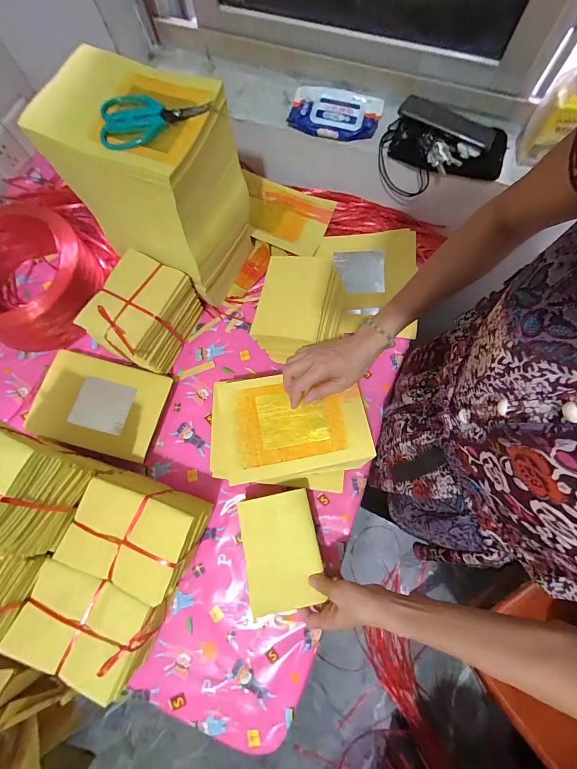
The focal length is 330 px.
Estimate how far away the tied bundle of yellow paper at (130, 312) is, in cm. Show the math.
Edge pixels: (103, 286), (189, 336)
True size ≈ 18.7 cm
Size in pixels = √((189 - 103)² + (336 - 286)²) = 99 px
Depth = focal length · true size / size in pixels = 330 · 18.7 / 99 = 62.3 cm
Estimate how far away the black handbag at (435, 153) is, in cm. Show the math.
Edge pixels: (379, 147), (506, 147)
True size ≈ 23.9 cm
Size in pixels = 506 - 379 = 127 px
Depth = focal length · true size / size in pixels = 330 · 23.9 / 127 = 62.1 cm
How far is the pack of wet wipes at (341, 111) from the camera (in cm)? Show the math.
Edge pixels: (291, 106), (379, 123)
True size ≈ 17.4 cm
Size in pixels = √((379 - 291)² + (123 - 106)²) = 90 px
Depth = focal length · true size / size in pixels = 330 · 17.4 / 90 = 63.8 cm
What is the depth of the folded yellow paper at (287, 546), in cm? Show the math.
Edge pixels: (272, 494), (290, 613)
True size ≈ 18.5 cm
Size in pixels = √((290 - 272)² + (613 - 494)²) = 120 px
Depth = focal length · true size / size in pixels = 330 · 18.5 / 120 = 50.9 cm
